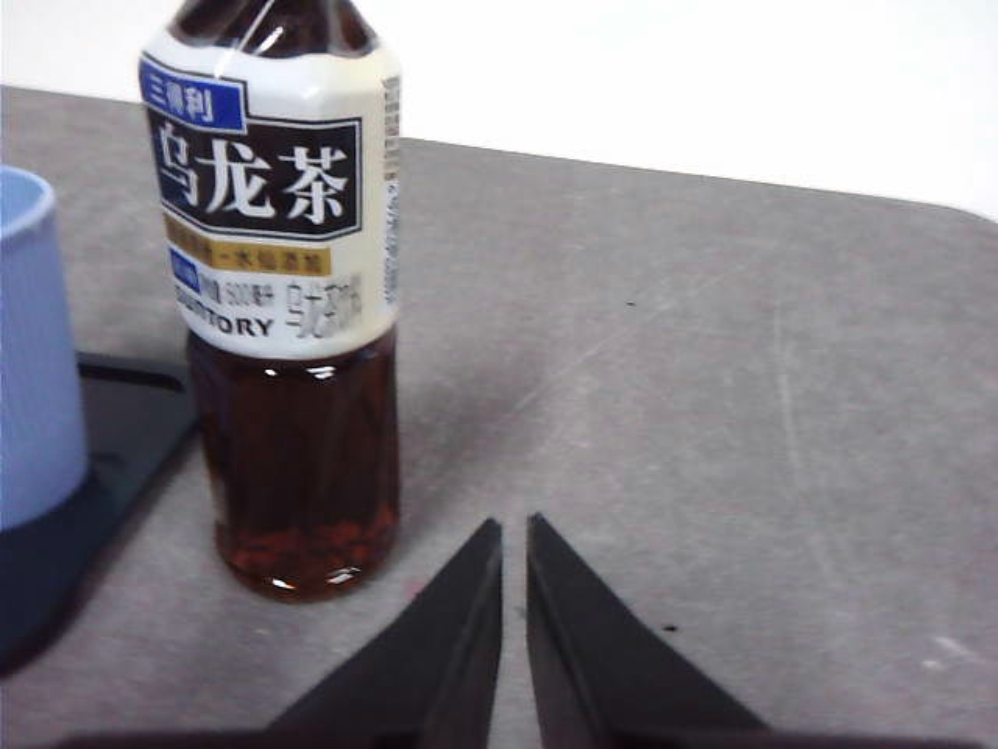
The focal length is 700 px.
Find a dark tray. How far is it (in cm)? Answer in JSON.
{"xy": [136, 401], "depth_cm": 31.3}
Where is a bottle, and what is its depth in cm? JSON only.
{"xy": [272, 94], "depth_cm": 15.4}
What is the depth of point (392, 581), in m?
0.255
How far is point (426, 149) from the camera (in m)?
0.657
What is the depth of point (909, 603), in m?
0.272
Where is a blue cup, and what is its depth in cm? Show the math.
Position in the image: (42, 437)
Edges: (43, 181), (43, 514)
Apparent span = 514 - 181 = 333 px
Real span ~ 11.6 cm
Distance from the camera = focal length * real span / apparent span = 700 * 11.6 / 333 = 24.4 cm
